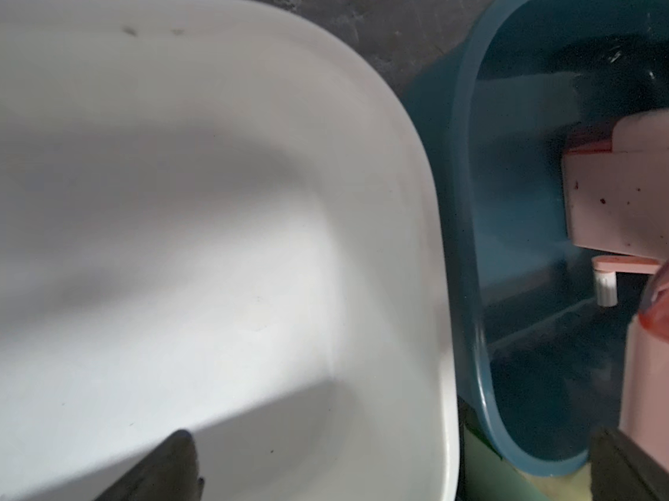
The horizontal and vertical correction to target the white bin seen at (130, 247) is 8 centimeters left and 3 centimeters up.
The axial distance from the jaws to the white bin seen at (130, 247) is 5 centimeters.
